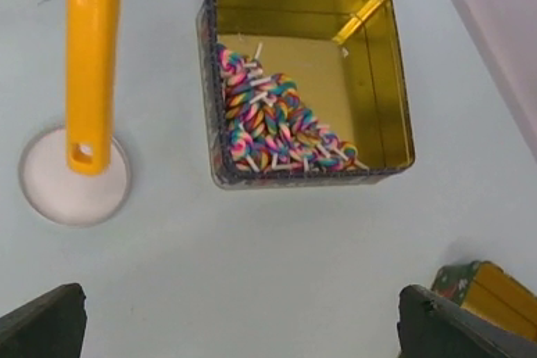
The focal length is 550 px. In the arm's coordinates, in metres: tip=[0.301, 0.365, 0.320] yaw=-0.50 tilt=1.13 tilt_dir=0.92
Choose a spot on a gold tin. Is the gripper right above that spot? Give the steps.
Gold tin: at (328, 35)
Going straight down, the gripper lands at: (133, 334)
Offset right in the picture ≈ 0.175 m
Offset up in the picture ≈ 0.286 m
Picture right, in the arm's axes = (cos(yaw), sin(yaw)) = (cos(-0.50), sin(-0.50)) = (0.878, -0.479)
Picture up, in the arm's axes = (-sin(yaw), cos(yaw)) = (0.479, 0.878)
Move = offset right × picture right + offset up × picture up = 0.175 × (0.878, -0.479) + 0.286 × (0.479, 0.878) = (0.291, 0.167) m
Target = tip + move = (0.301, 0.365) + (0.291, 0.167) = (0.592, 0.532) m
Length of the move = √(0.291² + 0.167²) = 0.336 m
Lined up (within 0.02 m)? 0.336 ≥ 0.02, so no
